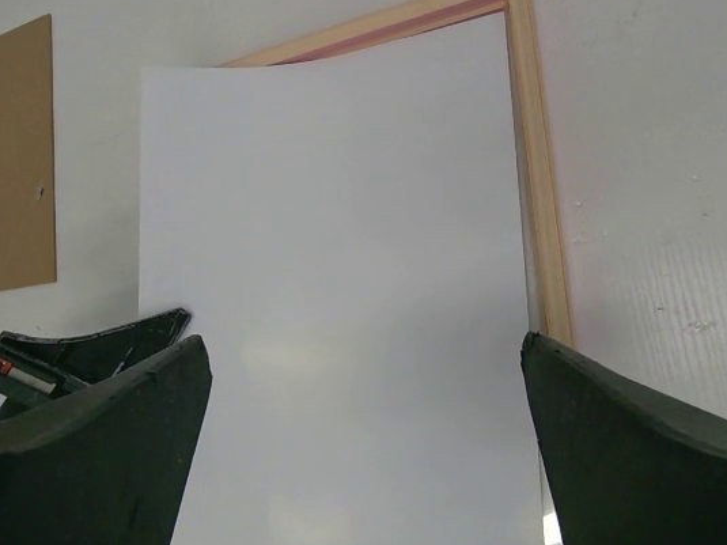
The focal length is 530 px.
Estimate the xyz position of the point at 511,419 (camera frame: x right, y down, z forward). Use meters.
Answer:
(0.105, 0.104, 0.372)

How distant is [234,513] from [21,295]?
13.82 inches

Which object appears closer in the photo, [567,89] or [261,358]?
[567,89]

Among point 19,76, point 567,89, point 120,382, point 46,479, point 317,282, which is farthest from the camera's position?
point 19,76

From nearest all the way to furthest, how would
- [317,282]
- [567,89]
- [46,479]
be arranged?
[46,479] < [567,89] < [317,282]

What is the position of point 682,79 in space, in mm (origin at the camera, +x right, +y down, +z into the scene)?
(218, -132, 359)

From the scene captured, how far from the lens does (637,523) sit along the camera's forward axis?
0.279 ft

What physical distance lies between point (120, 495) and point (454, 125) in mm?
356

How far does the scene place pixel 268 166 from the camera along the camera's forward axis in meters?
0.47

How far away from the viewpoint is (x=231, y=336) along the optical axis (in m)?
0.47

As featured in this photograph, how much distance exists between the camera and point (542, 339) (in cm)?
13.7

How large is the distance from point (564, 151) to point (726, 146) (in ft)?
0.33

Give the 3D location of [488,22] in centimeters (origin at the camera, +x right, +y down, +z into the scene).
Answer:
(9.7, -19.3, 41.1)

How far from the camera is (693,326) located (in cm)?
33.6

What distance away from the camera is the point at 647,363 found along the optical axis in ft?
1.14

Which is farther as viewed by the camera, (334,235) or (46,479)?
(334,235)

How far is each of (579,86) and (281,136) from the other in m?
0.24

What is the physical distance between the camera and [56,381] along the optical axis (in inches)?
13.75

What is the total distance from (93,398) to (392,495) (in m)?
0.34

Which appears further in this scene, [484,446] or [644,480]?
[484,446]

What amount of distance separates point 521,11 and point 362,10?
0.14m

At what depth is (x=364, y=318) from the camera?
1.373ft

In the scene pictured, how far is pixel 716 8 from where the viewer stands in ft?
1.17
